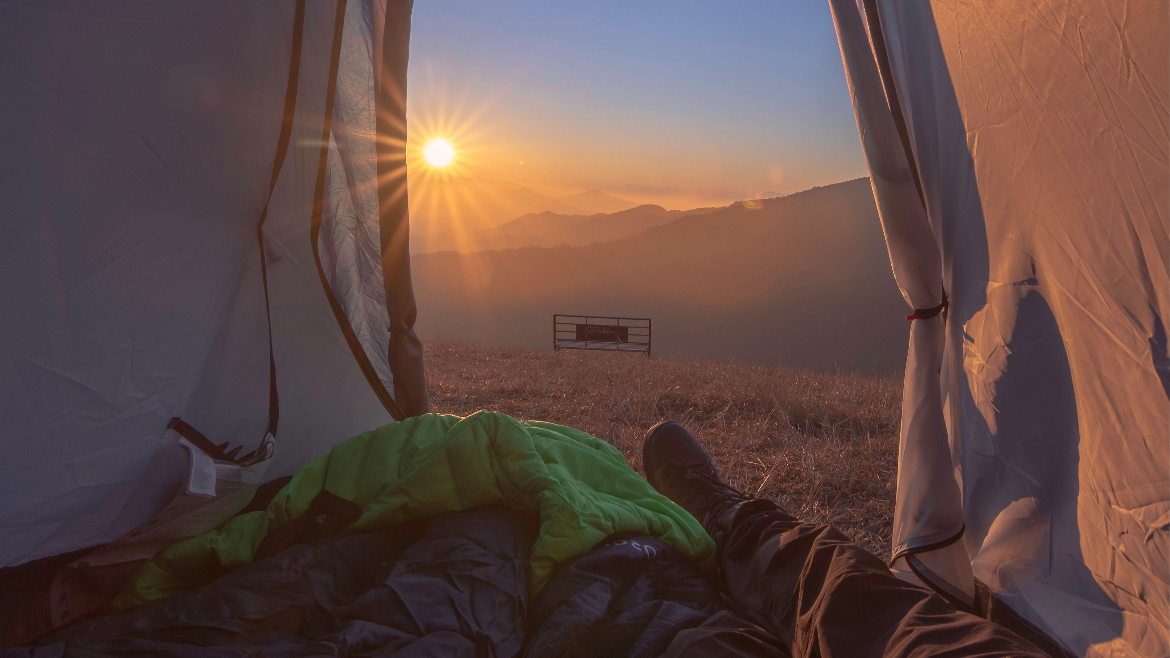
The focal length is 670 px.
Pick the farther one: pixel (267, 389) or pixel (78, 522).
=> Pixel (267, 389)
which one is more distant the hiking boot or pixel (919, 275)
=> The hiking boot
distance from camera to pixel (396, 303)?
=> Around 135.0 cm
